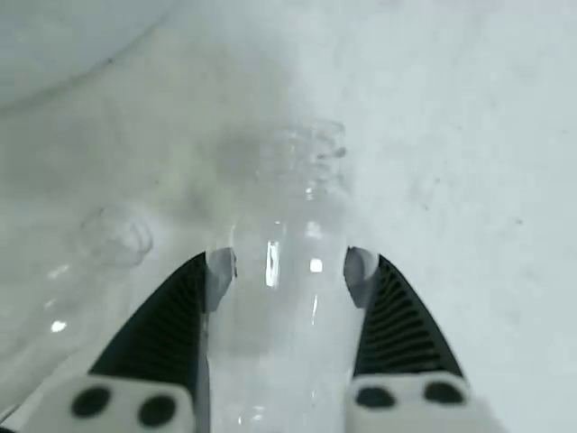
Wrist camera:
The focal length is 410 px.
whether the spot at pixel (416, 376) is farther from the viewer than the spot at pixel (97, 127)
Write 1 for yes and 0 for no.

0

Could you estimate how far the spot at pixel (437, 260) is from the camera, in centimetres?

Roughly 15.0 cm.

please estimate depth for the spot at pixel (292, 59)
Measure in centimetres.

12.2 cm from the camera.

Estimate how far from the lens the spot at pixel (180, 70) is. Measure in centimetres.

Roughly 12.2 cm.

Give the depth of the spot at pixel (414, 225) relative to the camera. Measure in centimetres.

Around 14.4 cm.

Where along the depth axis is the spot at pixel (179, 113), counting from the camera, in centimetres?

Estimated at 12.6 cm.

